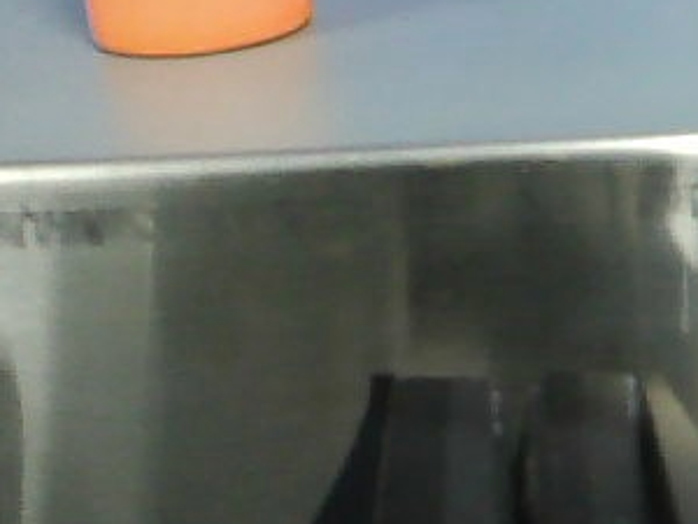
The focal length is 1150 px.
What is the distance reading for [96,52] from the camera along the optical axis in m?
0.25

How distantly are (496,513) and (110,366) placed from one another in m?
0.09

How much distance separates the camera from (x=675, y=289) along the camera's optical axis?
161 mm

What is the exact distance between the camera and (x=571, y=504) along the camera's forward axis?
0.312 ft

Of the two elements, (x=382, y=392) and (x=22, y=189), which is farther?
(x=22, y=189)

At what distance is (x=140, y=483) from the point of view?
18.4 centimetres

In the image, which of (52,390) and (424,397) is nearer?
(424,397)

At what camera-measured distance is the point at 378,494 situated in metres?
0.10

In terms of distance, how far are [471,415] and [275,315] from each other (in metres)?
0.07

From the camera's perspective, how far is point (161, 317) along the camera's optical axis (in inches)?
6.58

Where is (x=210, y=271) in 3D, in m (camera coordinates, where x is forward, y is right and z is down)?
(0.166, -0.019, 0.001)

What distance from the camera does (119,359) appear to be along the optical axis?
0.17m

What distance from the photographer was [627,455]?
0.10 metres

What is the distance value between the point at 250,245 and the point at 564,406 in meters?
0.07

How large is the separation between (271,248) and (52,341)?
0.03m

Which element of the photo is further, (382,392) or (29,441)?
(29,441)

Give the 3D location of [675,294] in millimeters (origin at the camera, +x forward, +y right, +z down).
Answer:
(161, 46, 5)

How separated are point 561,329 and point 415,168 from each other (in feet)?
0.11

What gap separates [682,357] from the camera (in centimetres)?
16.4

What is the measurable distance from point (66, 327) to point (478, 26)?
4.45 inches

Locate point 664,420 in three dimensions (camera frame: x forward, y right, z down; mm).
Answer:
(104, 29, 14)
